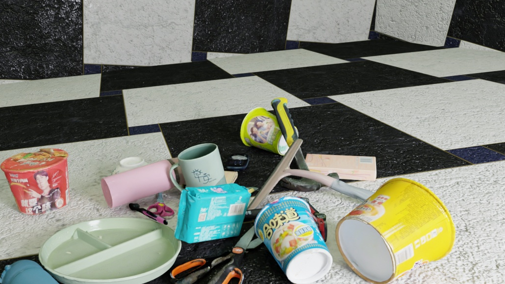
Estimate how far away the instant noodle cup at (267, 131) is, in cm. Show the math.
Opposite edges: (240, 132), (288, 146)
Physical span across the line of sight ≈ 13.4 cm
Apparent span = √((288 − 240)² + (146 − 132)²) = 50 px
Focal length ≈ 450 px
Depth = focal length × physical span / apparent span = 450 × 13.4 / 50 = 120.6 cm
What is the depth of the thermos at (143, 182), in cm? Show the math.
Opposite edges: (101, 184), (177, 161)
Physical span across the line of sight ≈ 17.1 cm
Apparent span = √((177 − 101)² + (184 − 161)²) = 79 px
Depth = focal length × physical span / apparent span = 450 × 17.1 / 79 = 97.4 cm
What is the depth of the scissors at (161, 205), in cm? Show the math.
Opposite edges: (156, 201), (174, 214)
Physical span across the line of sight ≈ 4.6 cm
Apparent span = √((174 − 156)² + (214 − 201)²) = 22 px
Depth = focal length × physical span / apparent span = 450 × 4.6 / 22 = 94.1 cm
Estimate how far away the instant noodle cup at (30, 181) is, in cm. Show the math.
Opposite edges: (0, 168), (67, 168)
Physical span across the line of sight ≈ 14.4 cm
Apparent span = 67 − 0 = 67 px
Depth = focal length × physical span / apparent span = 450 × 14.4 / 67 = 96.7 cm
